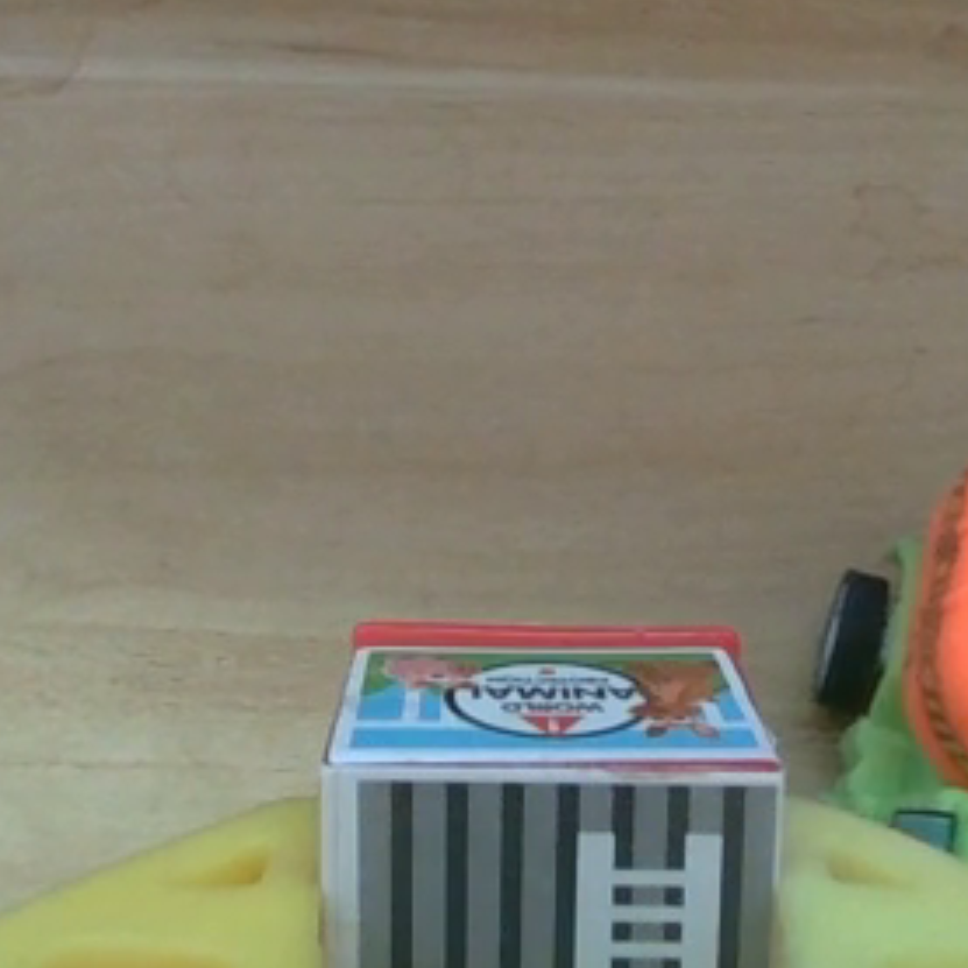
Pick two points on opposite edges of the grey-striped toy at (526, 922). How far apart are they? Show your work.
Actual size ≈ 2.4 cm
Edges: (326, 922), (770, 922)
Size in pixels = 770 - 326 = 444 px
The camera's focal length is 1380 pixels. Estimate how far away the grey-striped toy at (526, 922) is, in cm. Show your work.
Distance = focal length × actual size / size in pixels = 1380 × 2.4 / 444 = 7.5 cm
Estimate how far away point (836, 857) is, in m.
0.081
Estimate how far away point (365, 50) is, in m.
0.168
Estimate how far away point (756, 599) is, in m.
0.135
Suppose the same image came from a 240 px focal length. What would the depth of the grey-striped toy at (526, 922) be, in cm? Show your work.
Distance = focal length × actual size / size in pixels = 240 × 2.4 / 444 = 1.3 cm
